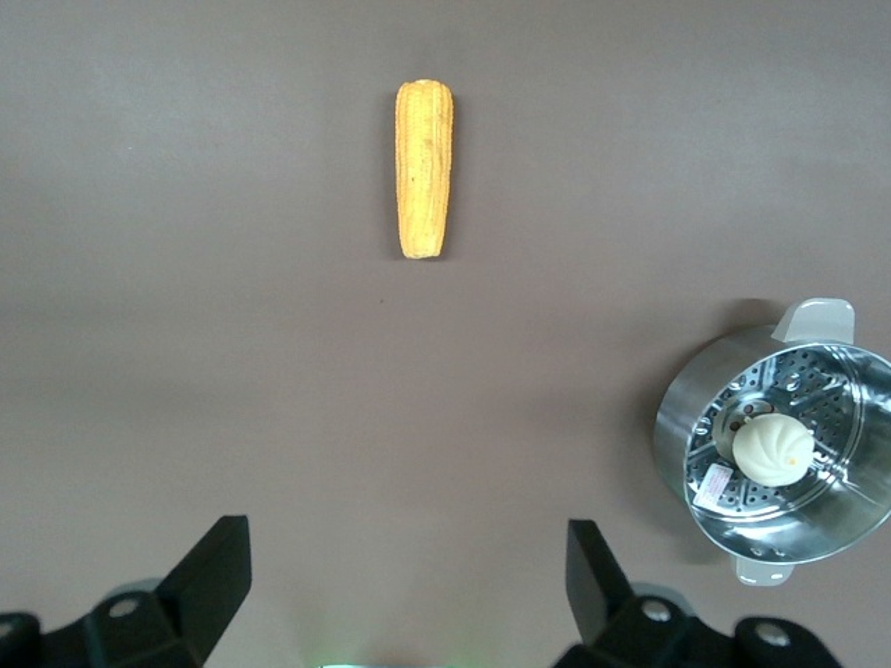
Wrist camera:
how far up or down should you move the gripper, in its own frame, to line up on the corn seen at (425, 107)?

up: 221 millimeters

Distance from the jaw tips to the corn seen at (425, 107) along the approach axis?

329 millimeters

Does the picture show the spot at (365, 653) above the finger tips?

no

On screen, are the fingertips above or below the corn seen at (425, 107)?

below

